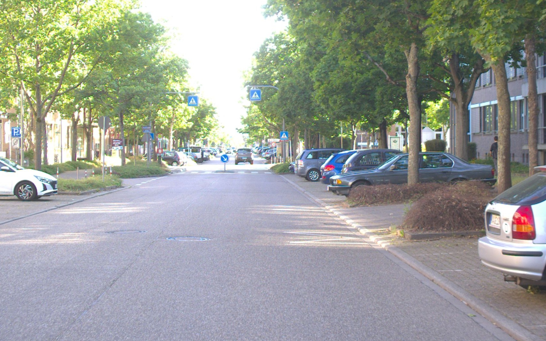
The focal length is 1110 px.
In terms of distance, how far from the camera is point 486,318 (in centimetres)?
1065

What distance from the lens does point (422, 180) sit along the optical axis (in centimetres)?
3003

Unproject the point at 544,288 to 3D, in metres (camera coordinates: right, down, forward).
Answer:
(2.56, 1.11, 10.55)

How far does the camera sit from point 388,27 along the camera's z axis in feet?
70.6

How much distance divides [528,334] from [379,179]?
22.6m

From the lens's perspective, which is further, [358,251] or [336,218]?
[336,218]

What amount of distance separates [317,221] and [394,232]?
411cm

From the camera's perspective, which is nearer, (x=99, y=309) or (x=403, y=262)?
(x=99, y=309)

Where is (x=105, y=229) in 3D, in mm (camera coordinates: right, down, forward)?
(-3217, 1140, 21362)

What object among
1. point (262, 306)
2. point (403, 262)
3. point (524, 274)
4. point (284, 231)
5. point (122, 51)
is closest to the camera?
point (524, 274)

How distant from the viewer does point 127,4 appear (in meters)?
39.5

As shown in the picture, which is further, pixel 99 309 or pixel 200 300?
pixel 200 300

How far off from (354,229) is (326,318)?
12123 millimetres

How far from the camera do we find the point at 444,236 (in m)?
18.5

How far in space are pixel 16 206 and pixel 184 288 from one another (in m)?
19.4

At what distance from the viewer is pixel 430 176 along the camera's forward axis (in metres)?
32.1

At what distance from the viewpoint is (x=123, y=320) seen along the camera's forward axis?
10200mm

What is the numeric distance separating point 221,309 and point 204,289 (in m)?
1.49

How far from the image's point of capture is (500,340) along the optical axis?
30.7ft

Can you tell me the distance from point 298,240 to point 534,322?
9.64 m

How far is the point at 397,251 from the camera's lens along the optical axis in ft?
56.9

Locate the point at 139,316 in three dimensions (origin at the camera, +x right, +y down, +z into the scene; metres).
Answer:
(-1.26, 1.36, 10.43)

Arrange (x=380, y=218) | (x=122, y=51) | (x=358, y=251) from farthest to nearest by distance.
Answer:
(x=122, y=51) → (x=380, y=218) → (x=358, y=251)
